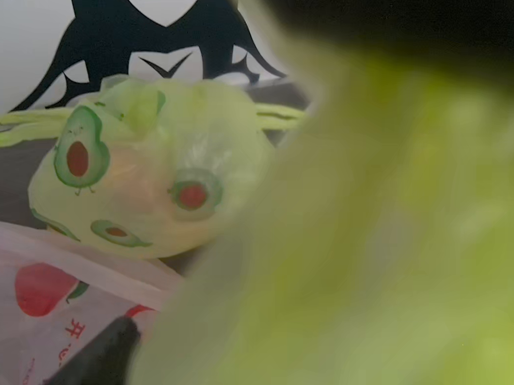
Question: Tell me whether the bag at (148, 174) is left or right of the end effector.
Answer: Left

Question: Tool tip moves 10 centimetres along its heading. Still short of the bag at (148, 174) afterwards? (Y/N)
Answer: Y

